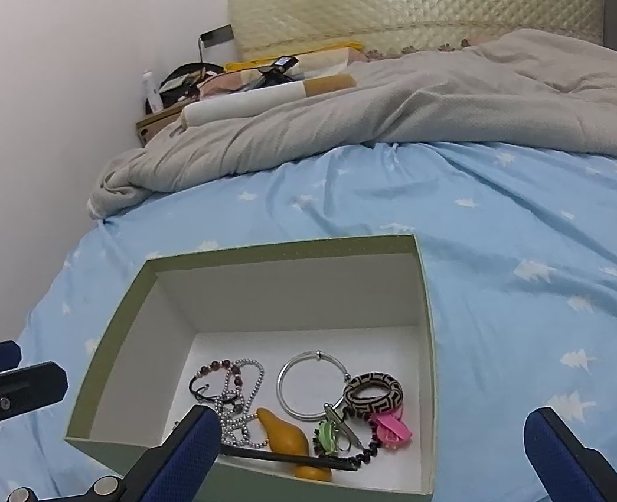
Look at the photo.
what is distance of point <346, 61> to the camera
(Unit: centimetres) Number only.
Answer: 122.4
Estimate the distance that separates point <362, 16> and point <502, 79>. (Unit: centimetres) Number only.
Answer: 94.0
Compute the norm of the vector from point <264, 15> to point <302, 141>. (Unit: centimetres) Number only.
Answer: 124.8
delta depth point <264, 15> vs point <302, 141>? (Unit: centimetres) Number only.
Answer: 80.9
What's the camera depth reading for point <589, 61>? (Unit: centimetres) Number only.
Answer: 69.7
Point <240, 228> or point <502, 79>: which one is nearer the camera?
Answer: point <240, 228>
